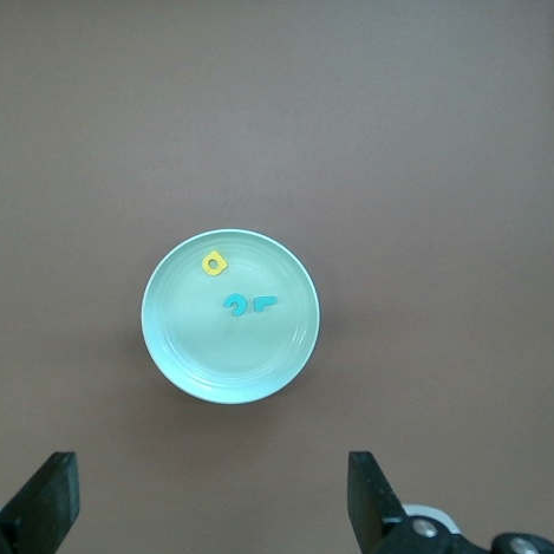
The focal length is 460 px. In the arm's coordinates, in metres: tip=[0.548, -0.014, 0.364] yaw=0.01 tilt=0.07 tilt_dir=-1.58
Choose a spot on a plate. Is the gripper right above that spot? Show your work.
Plate: pixel (230, 301)
Going straight down, the gripper lands at: (235, 294)
Offset right in the image: about -0.005 m
Offset up in the image: about -0.009 m
Image right, in the arm's axes = (cos(yaw), sin(yaw)) = (cos(0.01), sin(0.01)) = (1.000, 0.010)
Image up, in the arm's axes = (-sin(yaw), cos(yaw)) = (-0.010, 1.000)
Move = offset right * image right + offset up * image up = -0.005 * (1.000, 0.010) + (-0.009) * (-0.010, 1.000) = (-0.005, -0.009) m
Target = tip + move = (0.548, -0.014) + (-0.005, -0.009) = (0.543, -0.023) m
Length of the move = sqrt((-0.005)^2 + (-0.009)^2) = 0.010 m
Lined up (within 0.02 m)? 0.010 < 0.02, so yes
